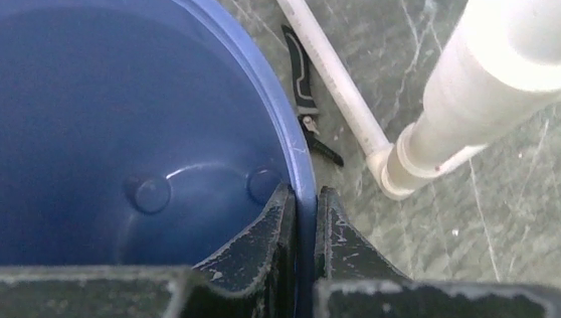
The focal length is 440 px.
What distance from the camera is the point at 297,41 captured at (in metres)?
0.453

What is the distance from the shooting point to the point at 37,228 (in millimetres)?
235

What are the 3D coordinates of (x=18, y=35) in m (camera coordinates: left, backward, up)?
(0.107, -0.189, 0.051)

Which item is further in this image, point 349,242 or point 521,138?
point 521,138

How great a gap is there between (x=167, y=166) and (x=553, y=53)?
203mm

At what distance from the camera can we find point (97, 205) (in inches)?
9.73

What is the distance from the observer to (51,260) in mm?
240

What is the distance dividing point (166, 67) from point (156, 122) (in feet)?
0.124

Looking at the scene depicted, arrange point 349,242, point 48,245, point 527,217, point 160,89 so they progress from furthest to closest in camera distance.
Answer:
point 527,217 → point 48,245 → point 160,89 → point 349,242

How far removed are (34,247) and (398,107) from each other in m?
0.322

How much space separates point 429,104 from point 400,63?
30.1cm

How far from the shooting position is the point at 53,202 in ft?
0.778

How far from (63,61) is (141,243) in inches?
4.02

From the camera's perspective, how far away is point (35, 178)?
9.03 inches

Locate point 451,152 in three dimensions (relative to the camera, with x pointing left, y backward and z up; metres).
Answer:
(-0.076, -0.185, 0.003)

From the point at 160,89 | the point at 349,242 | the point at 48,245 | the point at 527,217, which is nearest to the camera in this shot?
the point at 349,242

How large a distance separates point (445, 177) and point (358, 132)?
3.75 inches

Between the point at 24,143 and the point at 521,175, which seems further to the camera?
the point at 521,175

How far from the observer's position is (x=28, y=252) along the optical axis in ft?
0.768

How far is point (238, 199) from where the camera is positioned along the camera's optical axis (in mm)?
240

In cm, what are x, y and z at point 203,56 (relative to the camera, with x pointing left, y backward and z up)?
(3.2, -19.1, 4.4)

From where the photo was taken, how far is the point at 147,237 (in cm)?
24.8

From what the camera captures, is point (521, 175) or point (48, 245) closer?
point (48, 245)
